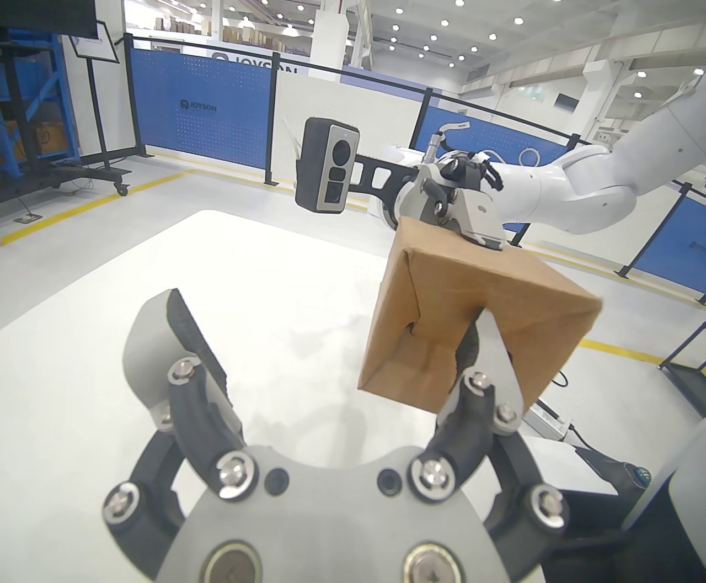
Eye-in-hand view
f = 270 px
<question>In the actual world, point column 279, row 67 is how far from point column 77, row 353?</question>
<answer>3.09 m.</answer>
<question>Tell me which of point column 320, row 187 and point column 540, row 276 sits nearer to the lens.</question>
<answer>Point column 540, row 276.</answer>
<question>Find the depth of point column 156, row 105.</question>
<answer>2.63 m.</answer>
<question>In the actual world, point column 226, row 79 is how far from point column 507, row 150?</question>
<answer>2.80 m.</answer>
